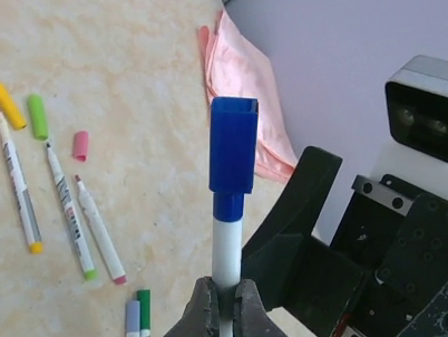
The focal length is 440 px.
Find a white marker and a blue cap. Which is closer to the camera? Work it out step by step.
White marker: at (69, 209), depth ≈ 39.6 cm
Blue cap: at (235, 116), depth ≈ 10.8 cm
Compare the depths: 10.8 < 39.6
Closer to the camera: blue cap
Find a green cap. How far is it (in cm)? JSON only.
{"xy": [144, 295], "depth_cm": 42.8}
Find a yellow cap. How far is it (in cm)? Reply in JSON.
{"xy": [2, 97], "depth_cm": 37.8}
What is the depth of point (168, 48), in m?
0.628
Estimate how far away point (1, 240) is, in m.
0.345
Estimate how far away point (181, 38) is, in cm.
66.5
